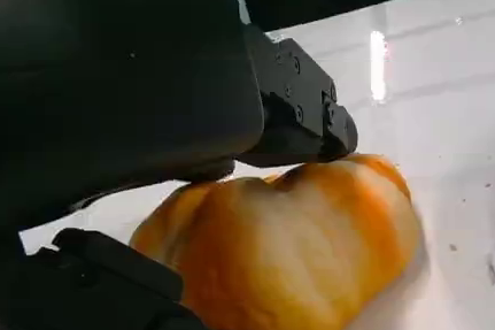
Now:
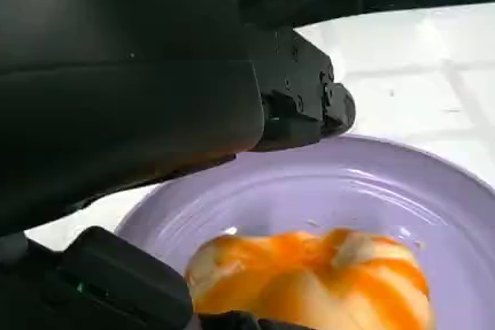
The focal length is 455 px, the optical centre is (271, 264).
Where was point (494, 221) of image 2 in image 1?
out of view
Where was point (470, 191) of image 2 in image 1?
out of view
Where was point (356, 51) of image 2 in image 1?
out of view
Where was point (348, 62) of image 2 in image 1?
out of view
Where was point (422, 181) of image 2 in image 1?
out of view
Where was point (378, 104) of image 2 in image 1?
out of view
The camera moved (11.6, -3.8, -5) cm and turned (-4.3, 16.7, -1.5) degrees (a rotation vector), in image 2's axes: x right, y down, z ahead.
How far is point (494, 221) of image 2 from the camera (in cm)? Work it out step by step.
Same point in image 1: out of view, so can't triangulate
Estimated depth ≈ 21.5 cm
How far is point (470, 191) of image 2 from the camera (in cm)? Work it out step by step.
Same point in image 1: out of view, so can't triangulate
Estimated depth ≈ 22.5 cm
